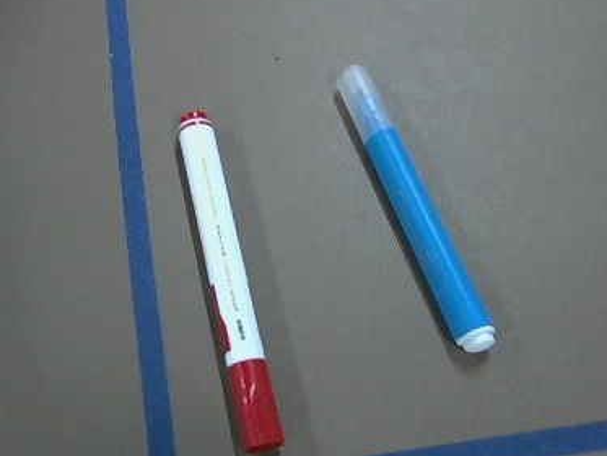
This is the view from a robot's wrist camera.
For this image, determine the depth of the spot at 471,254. I'd estimate 0.314 m.
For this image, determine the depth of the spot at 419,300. I'd estimate 0.306 m.
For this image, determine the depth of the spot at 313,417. I'd estimate 0.285 m.
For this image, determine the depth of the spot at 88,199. I'd estimate 0.318 m.
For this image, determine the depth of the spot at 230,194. I'd estimate 0.321 m.
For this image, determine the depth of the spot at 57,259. I'd estimate 0.306 m.
